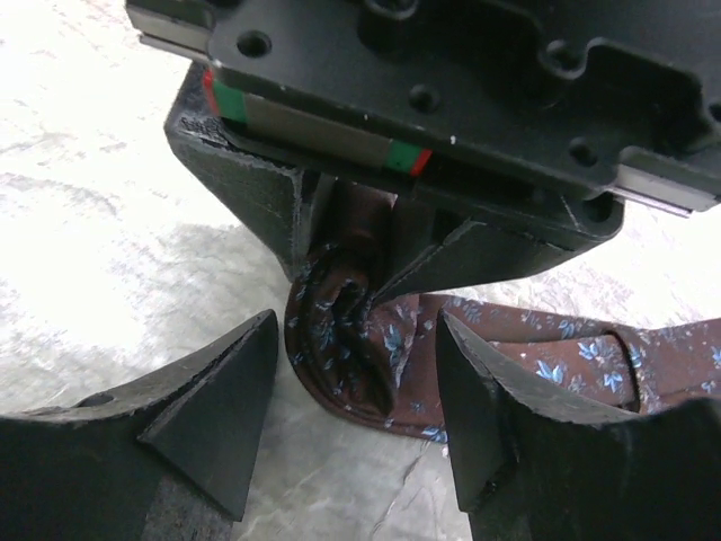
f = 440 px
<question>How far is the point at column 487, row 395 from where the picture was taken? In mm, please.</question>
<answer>81 mm</answer>
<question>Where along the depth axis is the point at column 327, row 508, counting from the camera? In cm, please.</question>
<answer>13.9 cm</answer>
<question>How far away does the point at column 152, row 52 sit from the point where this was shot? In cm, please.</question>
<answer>17.5 cm</answer>
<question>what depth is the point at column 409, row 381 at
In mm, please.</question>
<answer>161 mm</answer>
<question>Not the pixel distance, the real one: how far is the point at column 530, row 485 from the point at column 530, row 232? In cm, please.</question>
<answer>3.6 cm</answer>
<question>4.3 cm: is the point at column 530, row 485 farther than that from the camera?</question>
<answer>Yep</answer>
